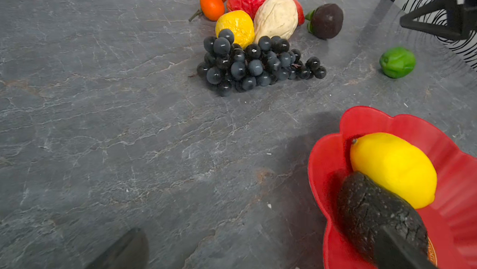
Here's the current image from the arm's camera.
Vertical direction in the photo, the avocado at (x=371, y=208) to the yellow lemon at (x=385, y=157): up.
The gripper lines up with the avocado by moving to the right.
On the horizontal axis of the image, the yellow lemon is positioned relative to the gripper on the right.
